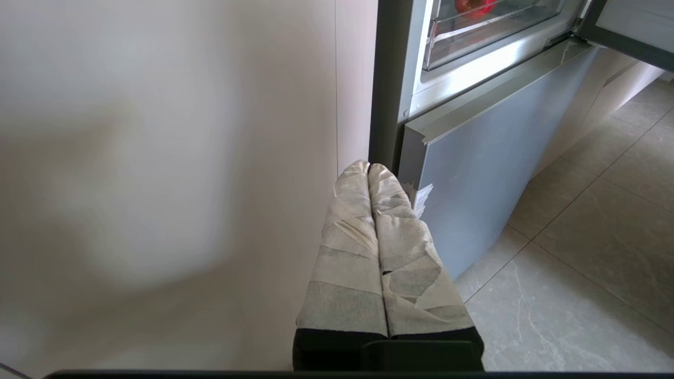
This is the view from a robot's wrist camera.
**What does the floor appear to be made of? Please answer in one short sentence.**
The floor appears to be made of grey stone or ceramic tiles.

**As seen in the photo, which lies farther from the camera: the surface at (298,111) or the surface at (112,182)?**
surface at (298,111)

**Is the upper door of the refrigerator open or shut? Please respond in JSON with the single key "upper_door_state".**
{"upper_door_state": "open"}

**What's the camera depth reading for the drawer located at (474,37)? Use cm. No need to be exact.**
64

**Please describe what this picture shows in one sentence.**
A gripper with fingers wrapped in pale tape points towards a grey refrigerator that stands beside a light-coloured panel on a grey tiled floor.

